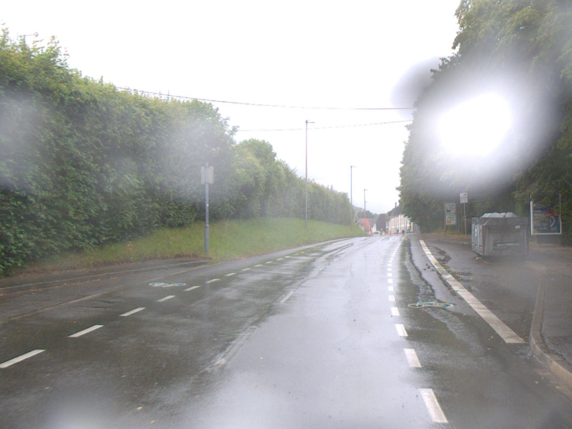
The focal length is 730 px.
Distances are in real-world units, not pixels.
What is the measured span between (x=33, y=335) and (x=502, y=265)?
1409 centimetres

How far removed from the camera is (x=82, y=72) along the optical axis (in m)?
20.0

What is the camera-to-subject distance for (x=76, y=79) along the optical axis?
758 inches

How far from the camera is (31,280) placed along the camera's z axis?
16079 mm

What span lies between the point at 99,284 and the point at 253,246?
49.0 feet

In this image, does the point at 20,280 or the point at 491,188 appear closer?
the point at 20,280

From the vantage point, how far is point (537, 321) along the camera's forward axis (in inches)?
388

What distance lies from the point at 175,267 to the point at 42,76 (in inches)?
272

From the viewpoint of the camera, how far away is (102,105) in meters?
19.6

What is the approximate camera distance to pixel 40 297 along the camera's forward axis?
1374 centimetres

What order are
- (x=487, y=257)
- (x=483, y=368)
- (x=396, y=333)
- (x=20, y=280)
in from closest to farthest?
(x=483, y=368) → (x=396, y=333) → (x=20, y=280) → (x=487, y=257)

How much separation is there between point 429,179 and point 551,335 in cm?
4640

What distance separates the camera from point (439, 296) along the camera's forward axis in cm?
1390

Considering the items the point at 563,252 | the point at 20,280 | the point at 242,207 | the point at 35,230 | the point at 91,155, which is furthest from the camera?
the point at 242,207

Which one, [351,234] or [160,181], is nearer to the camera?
[160,181]

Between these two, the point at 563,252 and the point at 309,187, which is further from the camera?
the point at 309,187

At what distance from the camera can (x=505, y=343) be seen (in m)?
8.65

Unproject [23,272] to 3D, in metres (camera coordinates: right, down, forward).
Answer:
(-5.85, 1.24, 16.90)

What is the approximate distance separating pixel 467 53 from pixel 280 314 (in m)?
12.2

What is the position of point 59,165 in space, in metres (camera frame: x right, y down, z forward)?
(-5.46, -1.14, 18.17)

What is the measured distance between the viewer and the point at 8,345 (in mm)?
16414

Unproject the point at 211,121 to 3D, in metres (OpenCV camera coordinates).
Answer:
(-2.98, -3.56, 29.57)

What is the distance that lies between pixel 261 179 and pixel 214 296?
807 centimetres
